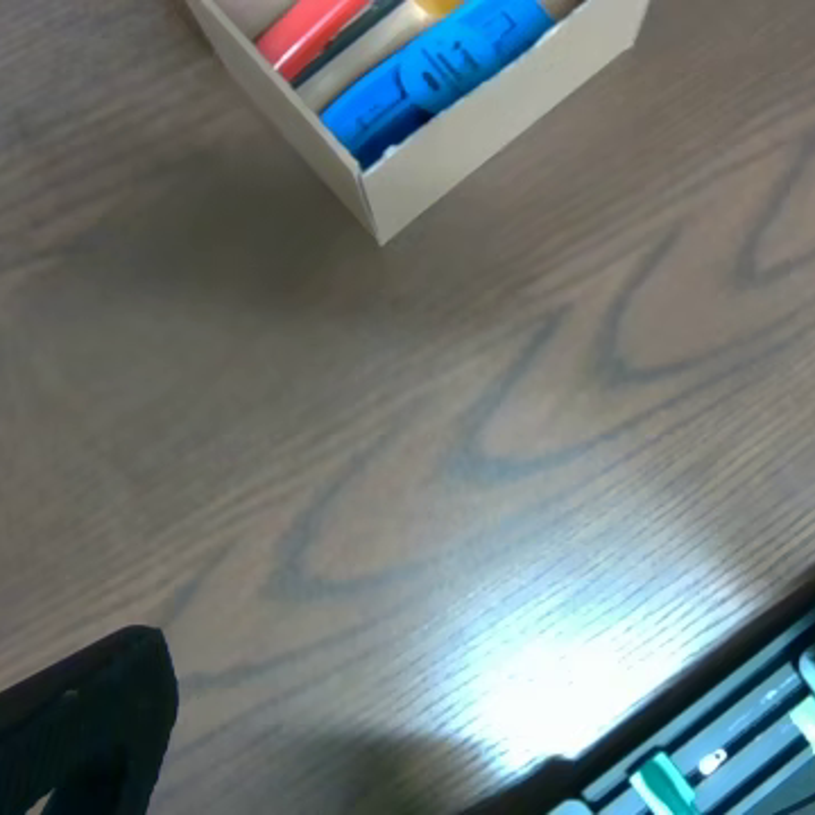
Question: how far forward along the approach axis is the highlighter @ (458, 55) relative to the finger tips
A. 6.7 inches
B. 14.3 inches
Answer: B

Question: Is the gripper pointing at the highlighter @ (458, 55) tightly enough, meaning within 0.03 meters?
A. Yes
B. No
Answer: B

